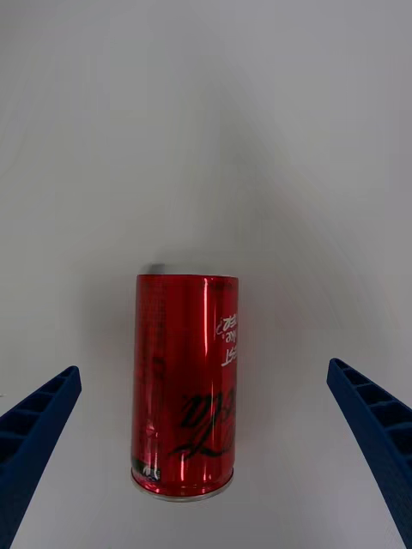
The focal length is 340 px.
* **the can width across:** 4.8 centimetres
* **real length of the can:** 9.9 centimetres
